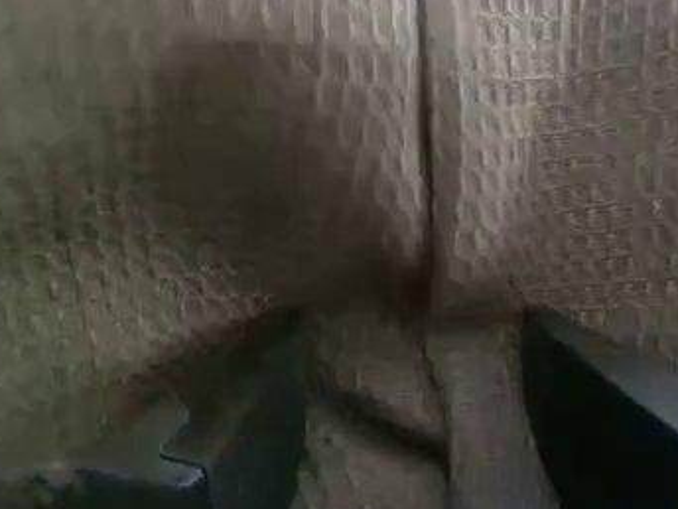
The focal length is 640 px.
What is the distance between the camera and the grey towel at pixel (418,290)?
approx. 10.3 cm
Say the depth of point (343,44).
approx. 8.8 cm
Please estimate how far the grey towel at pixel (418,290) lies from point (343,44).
approx. 4.0 cm
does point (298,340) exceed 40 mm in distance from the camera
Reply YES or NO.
YES
